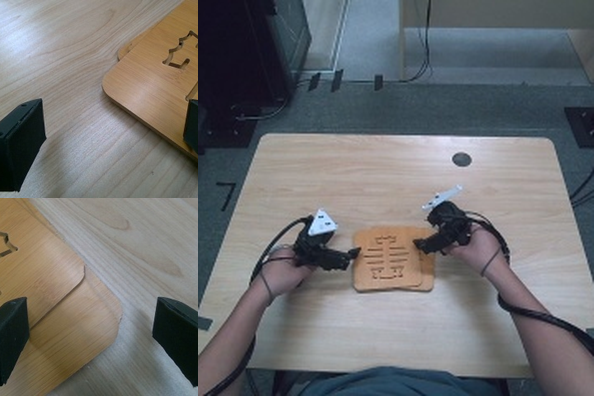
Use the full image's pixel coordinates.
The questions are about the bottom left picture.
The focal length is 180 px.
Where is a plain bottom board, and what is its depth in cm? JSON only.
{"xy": [83, 325], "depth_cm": 10.6}
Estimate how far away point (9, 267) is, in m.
0.10
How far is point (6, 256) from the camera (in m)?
0.10
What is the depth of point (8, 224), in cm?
12.4
